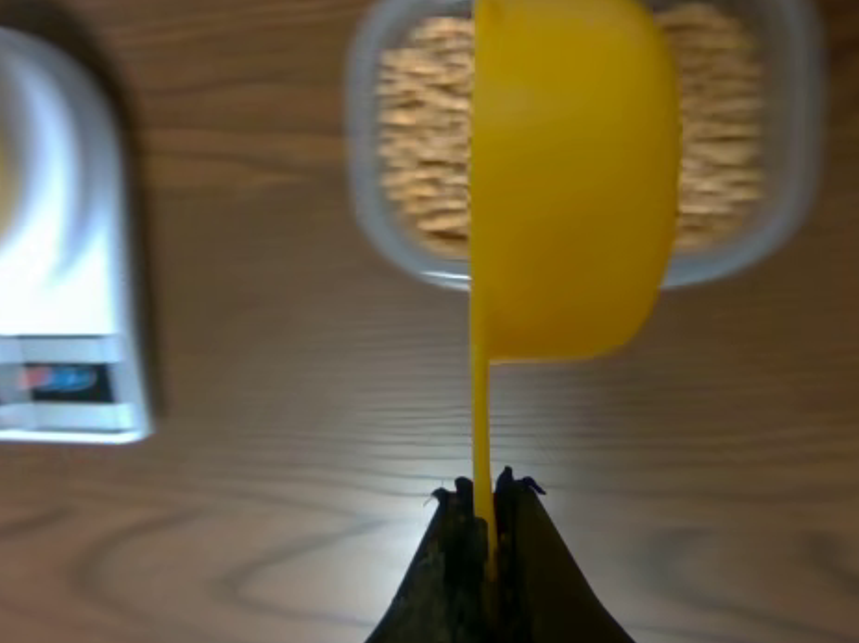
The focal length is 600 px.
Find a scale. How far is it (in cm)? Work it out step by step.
Pixel: (12, 349)
Opposite edges: (16, 32), (16, 440)
Apparent span = 440 − 32 = 408 px
Physical span ≈ 21.9 cm
Distance from the camera = focal length × physical span / apparent span = 600 × 21.9 / 408 = 32.2 cm
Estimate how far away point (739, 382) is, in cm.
28.2
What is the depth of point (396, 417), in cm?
31.4
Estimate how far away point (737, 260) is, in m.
0.209
